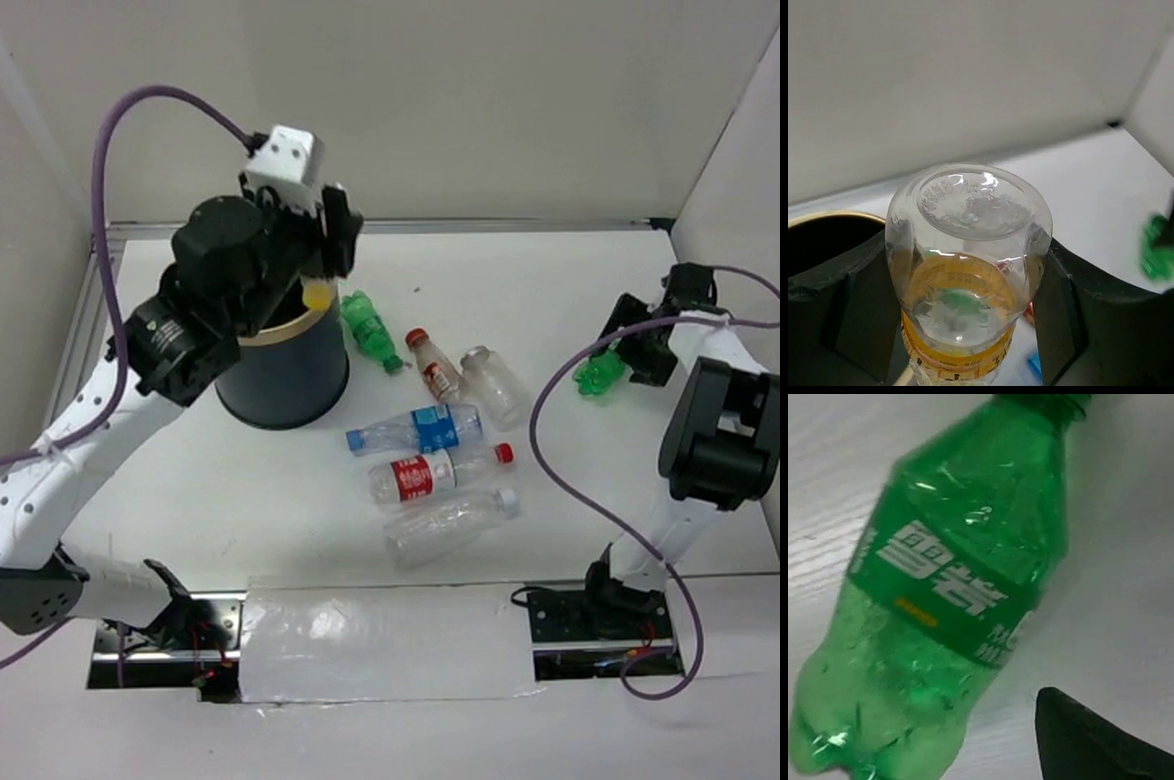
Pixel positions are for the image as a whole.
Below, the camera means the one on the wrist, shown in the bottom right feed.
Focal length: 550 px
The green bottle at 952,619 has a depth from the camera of 156 mm.
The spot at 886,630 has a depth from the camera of 160 mm.
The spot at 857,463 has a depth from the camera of 207 mm.
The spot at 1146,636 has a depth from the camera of 204 mm.
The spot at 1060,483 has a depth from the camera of 172 mm.
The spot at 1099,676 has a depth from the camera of 212 mm.
